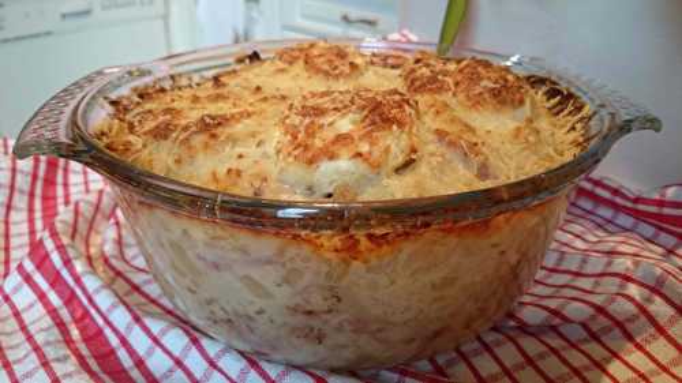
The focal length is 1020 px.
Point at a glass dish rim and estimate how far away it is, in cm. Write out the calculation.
Position in the image: (349, 210)
Edges: (79, 157), (624, 132)
Size in pixels = sqrt((624 - 79)**2 + (157 - 132)**2) = 546 px
True size ~ 21.1 cm
Distance from the camera = focal length * true size / size in pixels = 1020 * 21.1 / 546 = 39.4 cm
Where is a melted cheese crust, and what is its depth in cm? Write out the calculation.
Position in the image: (348, 124)
Edges: (94, 132), (585, 124)
Size in pixels = sqrt((585 - 94)**2 + (132 - 124)**2) = 491 px
True size ~ 22.8 cm
Distance from the camera = focal length * true size / size in pixels = 1020 * 22.8 / 491 = 47.4 cm
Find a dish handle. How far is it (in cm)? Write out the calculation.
Position in the image: (57, 121)
Edges: (22, 158), (111, 67)
Size in pixels = sqrt((111 - 22)**2 + (158 - 67)**2) = 127 px
True size ~ 5.8 cm
Distance from the camera = focal length * true size / size in pixels = 1020 * 5.8 / 127 = 46.6 cm
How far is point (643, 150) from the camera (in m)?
0.616
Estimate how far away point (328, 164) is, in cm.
43.0
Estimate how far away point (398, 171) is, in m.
0.437
